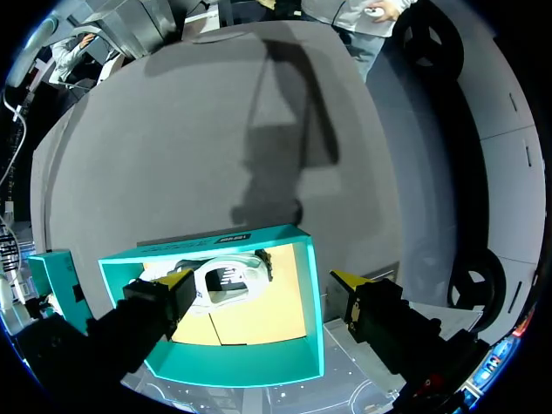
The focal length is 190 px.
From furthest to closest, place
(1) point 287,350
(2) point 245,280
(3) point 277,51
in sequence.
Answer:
(3) point 277,51
(1) point 287,350
(2) point 245,280

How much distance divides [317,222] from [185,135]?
1.131 ft

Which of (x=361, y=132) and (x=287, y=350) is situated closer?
(x=287, y=350)

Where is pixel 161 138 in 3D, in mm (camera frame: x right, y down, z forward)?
(-264, -161, 348)

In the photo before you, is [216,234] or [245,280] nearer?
[245,280]

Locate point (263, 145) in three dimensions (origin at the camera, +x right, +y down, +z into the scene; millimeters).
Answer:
(-25, -127, 365)

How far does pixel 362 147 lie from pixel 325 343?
1.634ft

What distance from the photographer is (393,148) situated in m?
0.390

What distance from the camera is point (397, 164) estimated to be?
1.294ft

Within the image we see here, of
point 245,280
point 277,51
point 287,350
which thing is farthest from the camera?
point 277,51

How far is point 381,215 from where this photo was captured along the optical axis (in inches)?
15.15

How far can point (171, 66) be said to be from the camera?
0.343 metres

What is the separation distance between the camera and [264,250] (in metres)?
0.363

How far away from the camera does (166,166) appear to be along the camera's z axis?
35.0cm

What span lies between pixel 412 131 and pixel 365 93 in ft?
0.706

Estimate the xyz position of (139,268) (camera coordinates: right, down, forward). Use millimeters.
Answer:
(-318, 146, 326)

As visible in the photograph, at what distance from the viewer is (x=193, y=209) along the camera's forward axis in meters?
0.355

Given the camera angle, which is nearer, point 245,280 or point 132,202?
point 245,280

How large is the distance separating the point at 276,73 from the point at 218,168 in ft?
0.897

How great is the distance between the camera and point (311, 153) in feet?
1.220

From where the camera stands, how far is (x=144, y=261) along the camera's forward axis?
0.213m

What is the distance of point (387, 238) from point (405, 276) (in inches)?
5.80

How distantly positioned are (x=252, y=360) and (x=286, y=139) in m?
0.490
